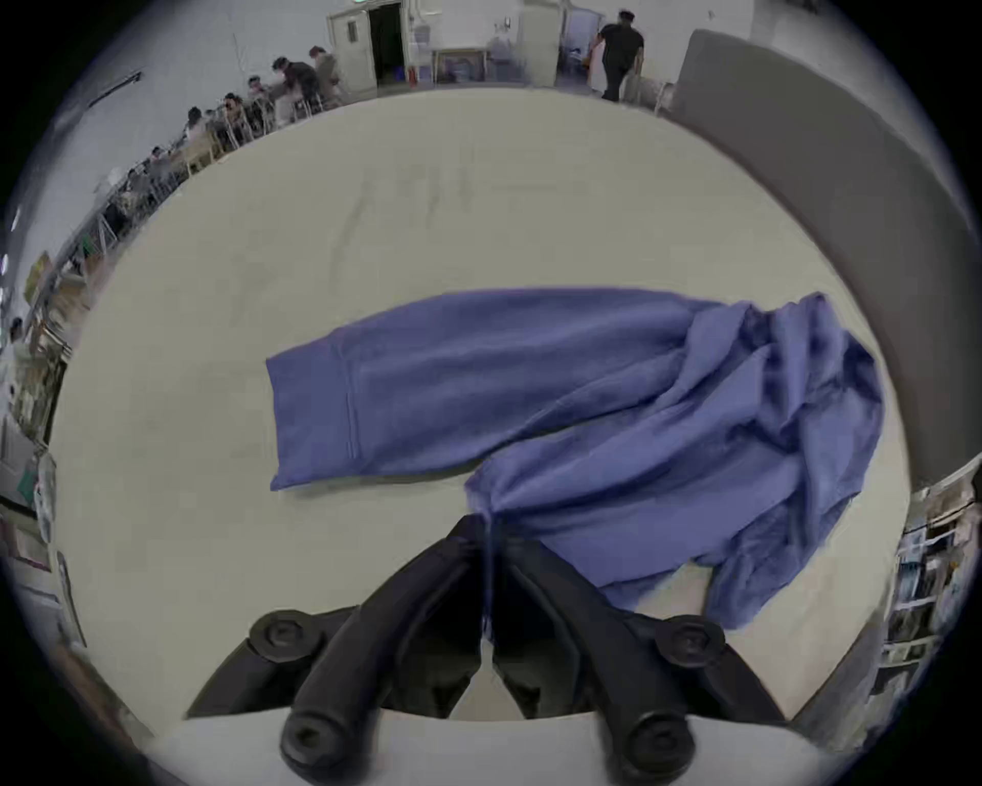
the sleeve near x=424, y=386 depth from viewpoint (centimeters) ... 16
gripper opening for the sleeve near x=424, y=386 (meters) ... 0.09
